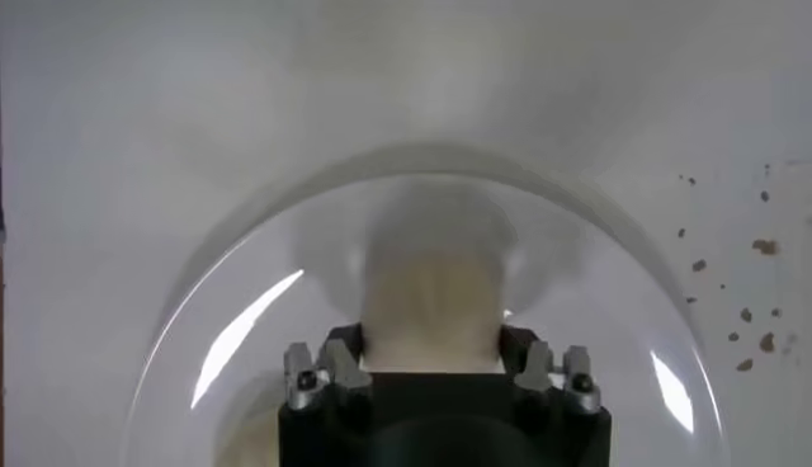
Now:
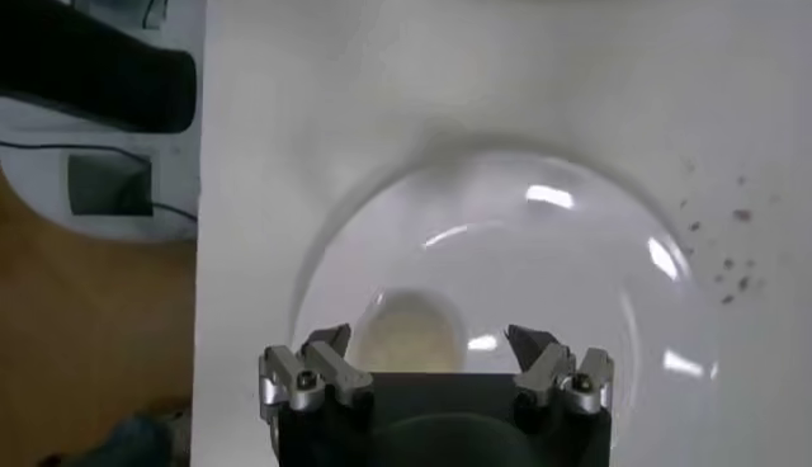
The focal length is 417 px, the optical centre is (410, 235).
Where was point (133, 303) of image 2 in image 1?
hidden
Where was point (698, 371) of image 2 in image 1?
out of view
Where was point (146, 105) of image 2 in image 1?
hidden
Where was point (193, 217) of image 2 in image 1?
hidden
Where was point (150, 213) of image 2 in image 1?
hidden
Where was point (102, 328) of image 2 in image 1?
hidden
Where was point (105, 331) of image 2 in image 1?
hidden
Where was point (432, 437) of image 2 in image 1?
on the gripper
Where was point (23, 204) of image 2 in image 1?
out of view
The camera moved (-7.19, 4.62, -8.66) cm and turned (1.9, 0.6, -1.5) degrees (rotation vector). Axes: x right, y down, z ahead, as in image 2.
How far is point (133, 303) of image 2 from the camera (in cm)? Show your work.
Match in image 1: hidden, so can't triangulate
Depth by eye: about 105.5 cm
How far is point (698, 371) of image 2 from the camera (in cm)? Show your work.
Match in image 1: out of view, so can't triangulate
Depth by eye: about 31.8 cm
